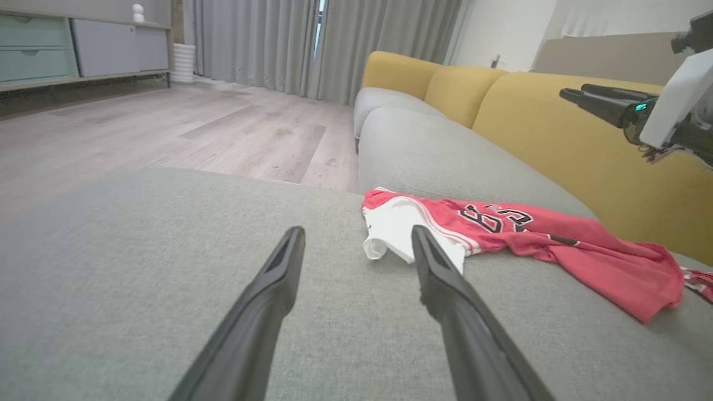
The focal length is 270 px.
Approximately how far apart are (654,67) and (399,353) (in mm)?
1395

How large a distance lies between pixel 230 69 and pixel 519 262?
3773 millimetres

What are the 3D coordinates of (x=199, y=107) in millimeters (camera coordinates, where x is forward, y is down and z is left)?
(2005, -798, 1180)

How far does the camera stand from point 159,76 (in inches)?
97.78

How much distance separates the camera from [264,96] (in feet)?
9.245

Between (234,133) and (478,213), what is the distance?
164.7 cm

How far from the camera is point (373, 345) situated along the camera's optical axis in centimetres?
19.1

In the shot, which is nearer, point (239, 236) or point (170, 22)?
point (239, 236)

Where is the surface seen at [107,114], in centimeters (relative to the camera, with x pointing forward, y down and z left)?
(151.5, -57.7, 145.2)

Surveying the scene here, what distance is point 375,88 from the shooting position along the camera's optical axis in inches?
95.14

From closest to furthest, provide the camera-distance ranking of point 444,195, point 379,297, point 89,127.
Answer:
1. point 379,297
2. point 444,195
3. point 89,127

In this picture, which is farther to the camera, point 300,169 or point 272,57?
point 272,57

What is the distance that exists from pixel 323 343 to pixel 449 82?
219.4cm

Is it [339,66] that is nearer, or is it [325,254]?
[325,254]

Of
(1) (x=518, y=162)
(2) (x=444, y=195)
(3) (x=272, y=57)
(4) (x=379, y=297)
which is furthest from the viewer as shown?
(3) (x=272, y=57)

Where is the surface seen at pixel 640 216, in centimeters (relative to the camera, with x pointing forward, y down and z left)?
(61.8, 0.6, -66.9)

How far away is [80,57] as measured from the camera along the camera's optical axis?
1.458 metres

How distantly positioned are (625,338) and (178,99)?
265.9 centimetres

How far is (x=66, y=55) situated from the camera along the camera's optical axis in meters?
1.395

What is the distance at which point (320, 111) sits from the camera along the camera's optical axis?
271.2 cm

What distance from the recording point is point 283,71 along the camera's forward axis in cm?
321.5

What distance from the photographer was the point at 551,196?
2.175 ft

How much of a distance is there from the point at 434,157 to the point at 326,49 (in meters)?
3.035
